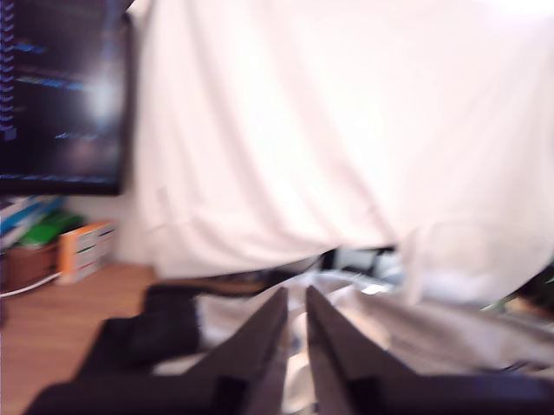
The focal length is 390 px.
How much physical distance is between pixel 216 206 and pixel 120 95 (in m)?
0.18

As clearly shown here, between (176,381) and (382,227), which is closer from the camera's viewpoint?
(176,381)

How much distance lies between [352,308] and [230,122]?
0.28 metres

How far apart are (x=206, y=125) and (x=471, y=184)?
13.56 inches

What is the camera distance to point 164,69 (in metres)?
0.47

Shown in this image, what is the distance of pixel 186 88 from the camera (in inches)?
18.55

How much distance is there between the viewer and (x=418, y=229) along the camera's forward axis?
496mm

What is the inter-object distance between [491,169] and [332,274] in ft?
0.81

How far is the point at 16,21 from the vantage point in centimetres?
40.8

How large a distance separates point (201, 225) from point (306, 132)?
18.0 cm

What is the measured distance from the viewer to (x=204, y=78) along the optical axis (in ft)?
1.52

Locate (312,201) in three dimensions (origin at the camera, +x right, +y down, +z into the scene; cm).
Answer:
(4.4, -0.8, 48.9)

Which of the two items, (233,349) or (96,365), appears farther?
(96,365)

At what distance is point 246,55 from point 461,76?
264 millimetres

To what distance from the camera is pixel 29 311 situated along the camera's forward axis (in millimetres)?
387

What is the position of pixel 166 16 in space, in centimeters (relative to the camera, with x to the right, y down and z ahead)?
(-12.3, -21.5, 44.3)

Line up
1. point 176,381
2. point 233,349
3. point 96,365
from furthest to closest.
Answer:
point 96,365
point 233,349
point 176,381

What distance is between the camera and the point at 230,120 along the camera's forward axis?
1.547 feet

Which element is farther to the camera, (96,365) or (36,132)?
(36,132)

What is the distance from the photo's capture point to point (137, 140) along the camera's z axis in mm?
499

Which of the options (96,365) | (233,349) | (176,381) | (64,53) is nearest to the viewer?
(176,381)

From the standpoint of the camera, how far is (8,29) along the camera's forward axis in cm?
40.5

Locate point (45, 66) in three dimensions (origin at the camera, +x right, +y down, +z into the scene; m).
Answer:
(-0.252, -0.154, 0.432)
